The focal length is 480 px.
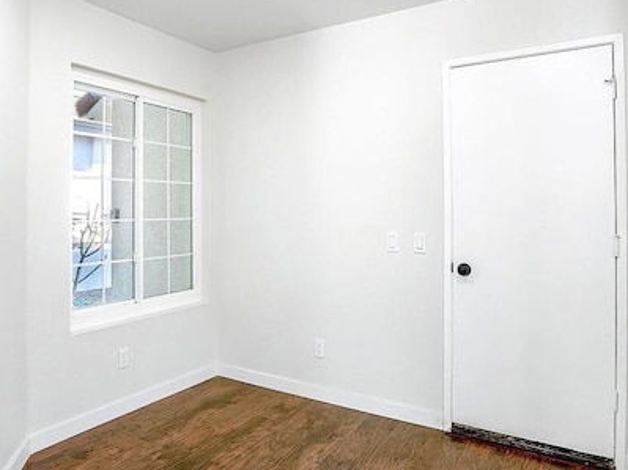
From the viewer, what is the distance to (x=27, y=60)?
242 centimetres

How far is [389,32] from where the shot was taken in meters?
3.11

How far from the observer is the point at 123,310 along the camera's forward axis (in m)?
3.14

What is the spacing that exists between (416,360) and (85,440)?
201cm

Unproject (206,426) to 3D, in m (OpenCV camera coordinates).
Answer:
(-0.66, 1.17, 2.90)

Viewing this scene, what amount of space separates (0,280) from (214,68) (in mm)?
2389

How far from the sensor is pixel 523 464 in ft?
8.61

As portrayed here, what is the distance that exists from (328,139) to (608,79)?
1575 mm

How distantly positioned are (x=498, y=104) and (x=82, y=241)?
8.52ft

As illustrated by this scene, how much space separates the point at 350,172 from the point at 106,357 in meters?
1.97

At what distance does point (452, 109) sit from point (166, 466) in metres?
2.53

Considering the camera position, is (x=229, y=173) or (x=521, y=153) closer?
(x=521, y=153)

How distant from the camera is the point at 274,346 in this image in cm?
360

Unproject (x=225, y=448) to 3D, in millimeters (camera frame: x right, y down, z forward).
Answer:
(-495, 1180, 2634)

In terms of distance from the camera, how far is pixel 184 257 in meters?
3.69

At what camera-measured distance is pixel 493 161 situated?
2817 millimetres

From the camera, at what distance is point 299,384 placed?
3.49 metres

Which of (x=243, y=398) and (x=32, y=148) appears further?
(x=243, y=398)

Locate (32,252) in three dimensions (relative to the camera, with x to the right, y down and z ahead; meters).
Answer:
(-1.53, 0.09, 2.45)

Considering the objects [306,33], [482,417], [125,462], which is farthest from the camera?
[306,33]

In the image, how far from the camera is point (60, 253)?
262 cm

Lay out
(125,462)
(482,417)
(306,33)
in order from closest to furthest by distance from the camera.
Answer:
(125,462)
(482,417)
(306,33)

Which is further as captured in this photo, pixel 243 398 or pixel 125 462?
pixel 243 398
